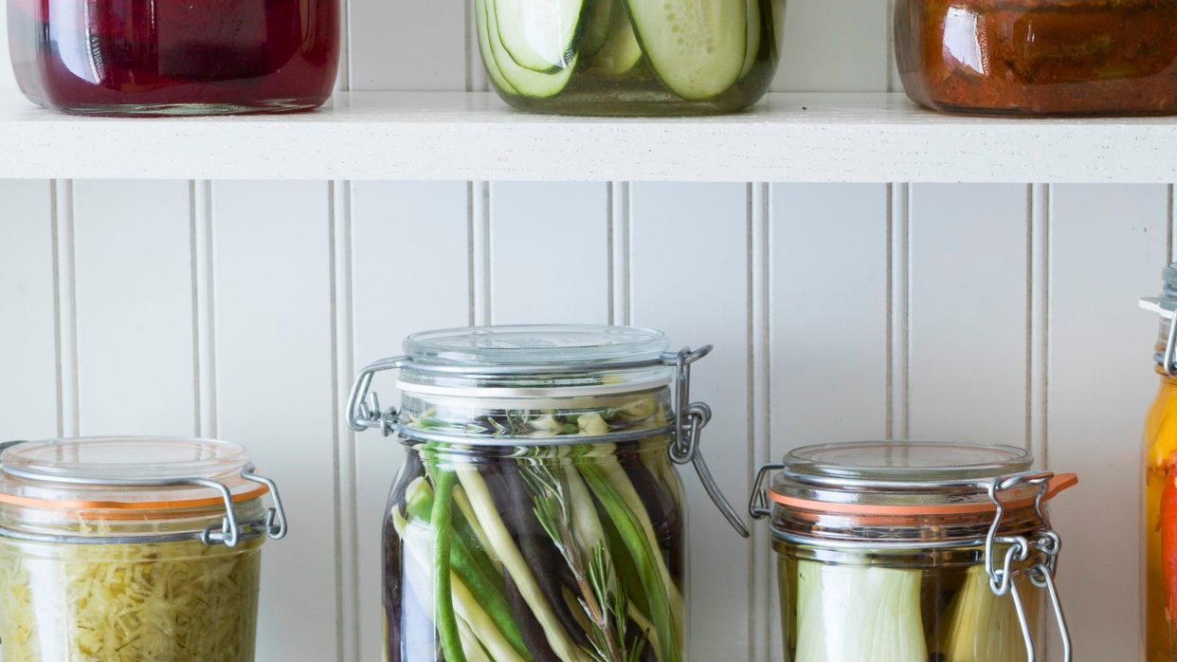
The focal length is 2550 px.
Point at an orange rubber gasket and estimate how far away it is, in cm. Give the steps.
Pixel: (922, 510)
Endpoints: (771, 499), (1078, 482)
Span in pixels = sqrt((1078 - 771)^2 + (499 - 482)^2) = 307 px
True span ≈ 11.6 cm
Distance = focal length * true span / span in pixels = 2550 * 11.6 / 307 = 96.4 cm
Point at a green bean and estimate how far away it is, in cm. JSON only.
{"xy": [446, 587], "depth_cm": 93.1}
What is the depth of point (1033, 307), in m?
1.031
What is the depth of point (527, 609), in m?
0.926
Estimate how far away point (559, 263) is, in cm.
103.3
